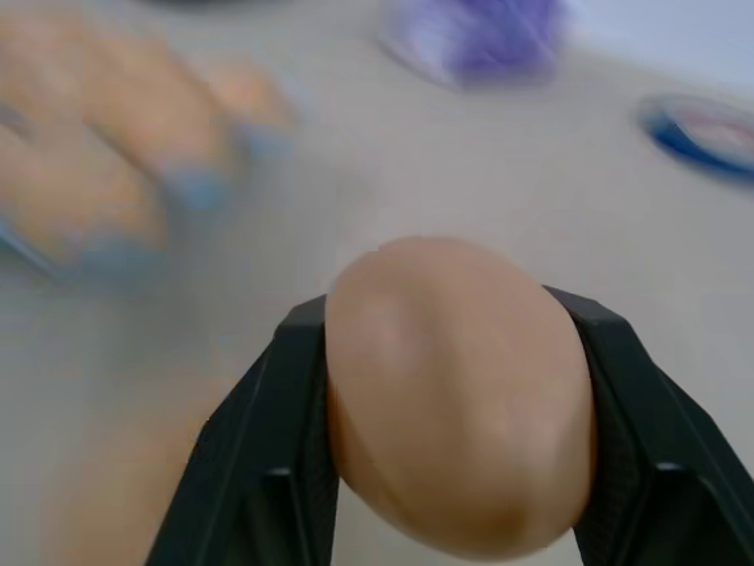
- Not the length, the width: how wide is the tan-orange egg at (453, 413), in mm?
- Approx. 34 mm
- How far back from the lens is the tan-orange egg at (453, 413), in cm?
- Approx. 6.1 cm
